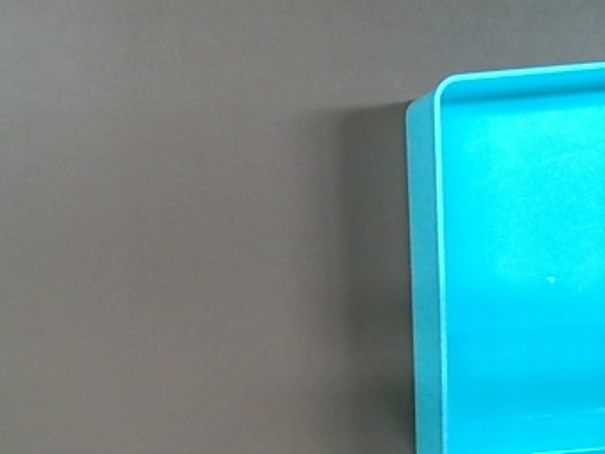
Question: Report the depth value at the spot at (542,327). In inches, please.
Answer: 22.7

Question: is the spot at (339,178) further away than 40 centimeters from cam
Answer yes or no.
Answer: Yes

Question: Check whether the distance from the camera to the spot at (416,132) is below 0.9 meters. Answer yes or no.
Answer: Yes

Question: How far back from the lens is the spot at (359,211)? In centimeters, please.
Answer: 55.0

